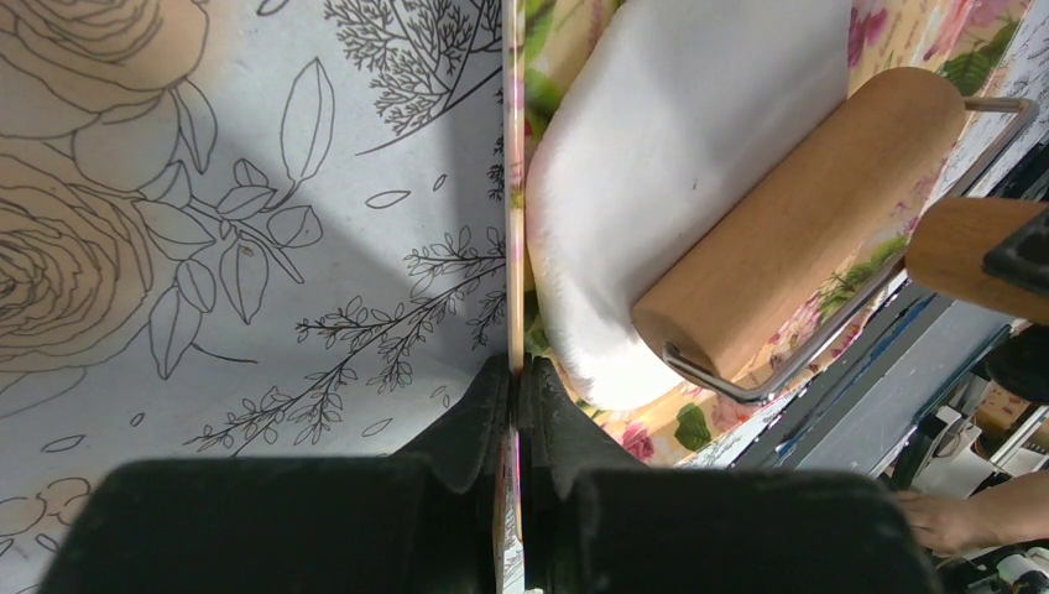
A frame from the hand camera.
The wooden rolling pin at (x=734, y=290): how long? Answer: close to 0.106 m
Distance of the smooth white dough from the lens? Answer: Looks like 0.125 m.
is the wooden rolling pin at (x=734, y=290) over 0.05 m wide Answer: No
